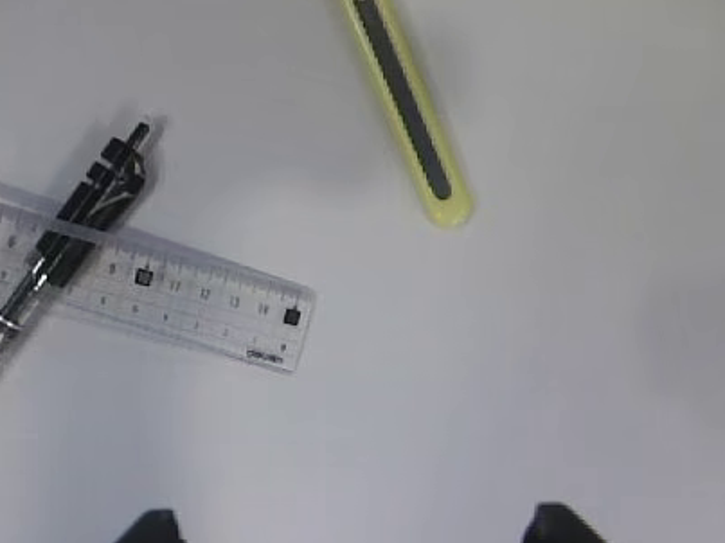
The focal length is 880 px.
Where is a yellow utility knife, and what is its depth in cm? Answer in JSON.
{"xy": [396, 76], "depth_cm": 28.9}
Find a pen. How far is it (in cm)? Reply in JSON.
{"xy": [105, 196], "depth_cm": 27.7}
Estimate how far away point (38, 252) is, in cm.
27.4
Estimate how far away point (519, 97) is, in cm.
30.2
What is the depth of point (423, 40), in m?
0.296
